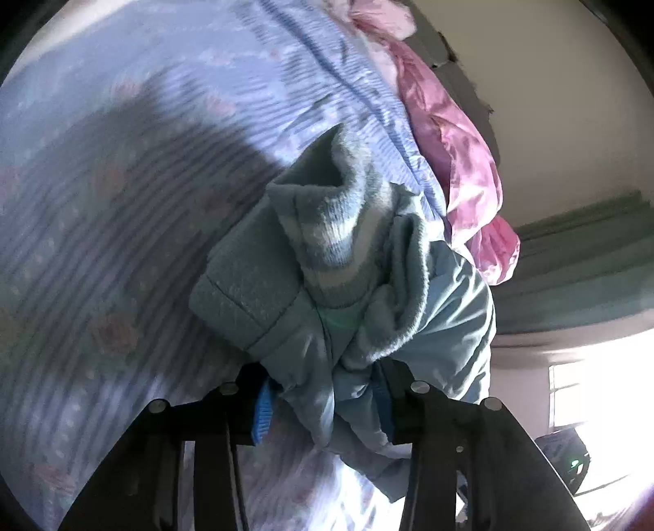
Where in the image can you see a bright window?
[593,392]

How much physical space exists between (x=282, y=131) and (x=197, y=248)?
118 mm

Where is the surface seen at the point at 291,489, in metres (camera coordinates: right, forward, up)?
(-0.022, 0.121, -0.140)

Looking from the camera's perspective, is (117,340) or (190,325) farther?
(190,325)

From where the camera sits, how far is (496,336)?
4.434 feet

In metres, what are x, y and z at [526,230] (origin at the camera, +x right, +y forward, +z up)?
(1.786, 1.672, 0.421)

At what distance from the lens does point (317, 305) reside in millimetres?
95

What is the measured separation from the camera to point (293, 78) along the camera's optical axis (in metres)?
0.192

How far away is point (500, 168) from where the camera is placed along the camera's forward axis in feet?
5.076

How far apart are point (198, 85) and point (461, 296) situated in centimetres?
20.6

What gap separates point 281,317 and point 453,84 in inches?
71.98

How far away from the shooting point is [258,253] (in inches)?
3.56

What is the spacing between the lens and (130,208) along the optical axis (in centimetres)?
8.8

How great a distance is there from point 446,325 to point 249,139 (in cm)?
16.3

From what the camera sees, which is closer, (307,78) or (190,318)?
(190,318)

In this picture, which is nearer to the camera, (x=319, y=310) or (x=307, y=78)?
(x=319, y=310)

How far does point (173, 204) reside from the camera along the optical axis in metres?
0.105

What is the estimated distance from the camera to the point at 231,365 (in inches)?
4.59
